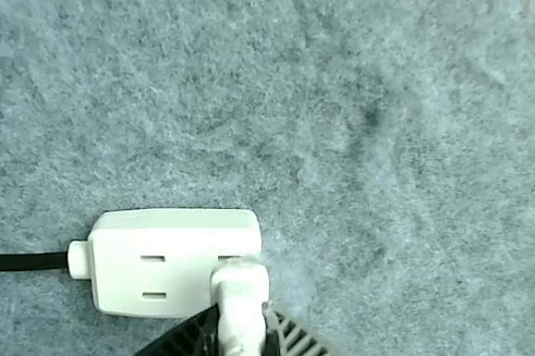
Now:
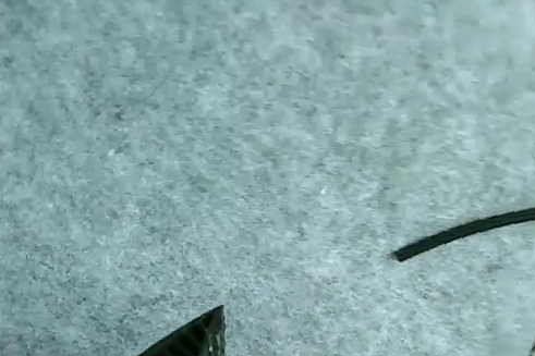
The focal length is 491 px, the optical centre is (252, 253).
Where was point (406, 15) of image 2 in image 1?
out of view
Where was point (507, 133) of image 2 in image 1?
out of view
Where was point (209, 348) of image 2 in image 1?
on the gripper
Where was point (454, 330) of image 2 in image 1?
out of view
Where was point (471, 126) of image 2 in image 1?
out of view
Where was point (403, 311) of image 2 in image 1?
out of view
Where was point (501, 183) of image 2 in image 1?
out of view
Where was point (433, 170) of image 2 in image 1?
out of view
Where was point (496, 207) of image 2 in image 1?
out of view
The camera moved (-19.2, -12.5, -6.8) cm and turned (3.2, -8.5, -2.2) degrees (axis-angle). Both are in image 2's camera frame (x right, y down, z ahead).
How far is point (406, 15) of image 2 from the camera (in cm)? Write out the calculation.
Same point in image 1: out of view, so can't triangulate
Estimated depth: about 14.4 cm
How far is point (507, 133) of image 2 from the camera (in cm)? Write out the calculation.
Same point in image 1: out of view, so can't triangulate
Estimated depth: about 15.8 cm
